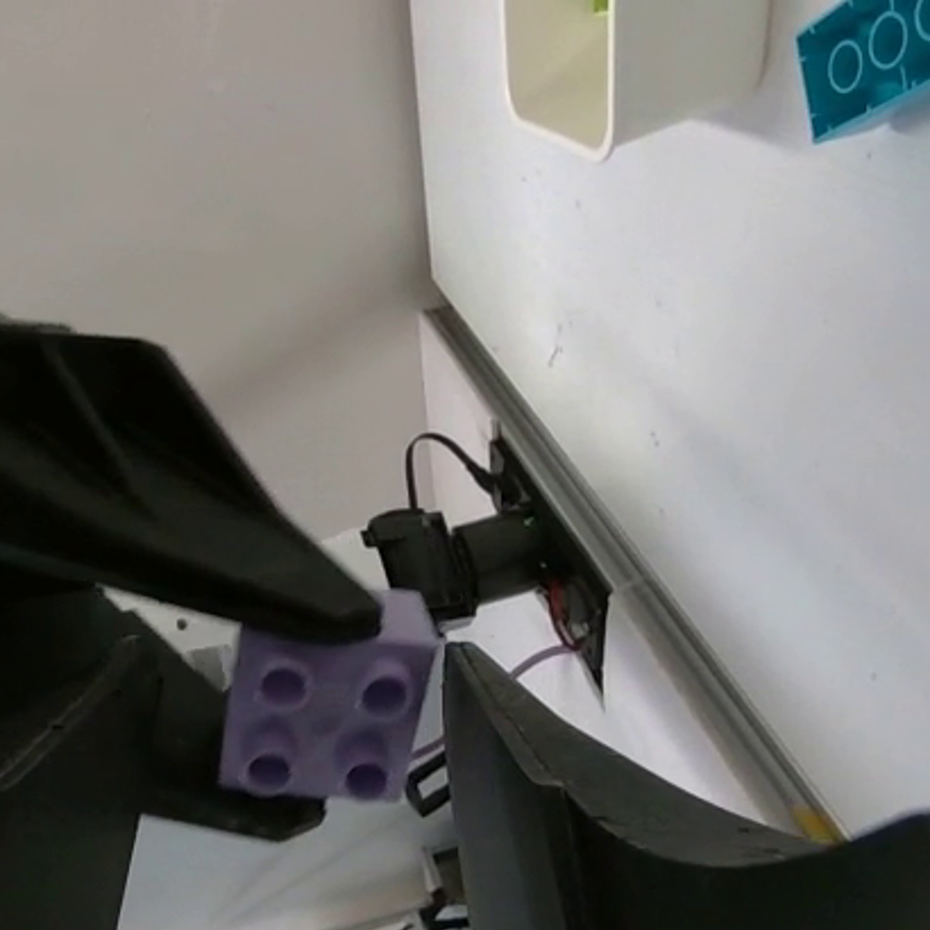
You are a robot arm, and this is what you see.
Which edge of the image, right or left, is the gripper closer to than the teal plastic brick seen at 874,55 is?
left
If this image were projected onto a see-through screen, is the purple brick seen at 320,715 on the left or right for viewers on the projector's side?
left
If the teal plastic brick seen at 874,55 rolls and bumps the purple brick seen at 320,715, does the purple brick seen at 320,715 get pushed right or left as the camera sees it?
left
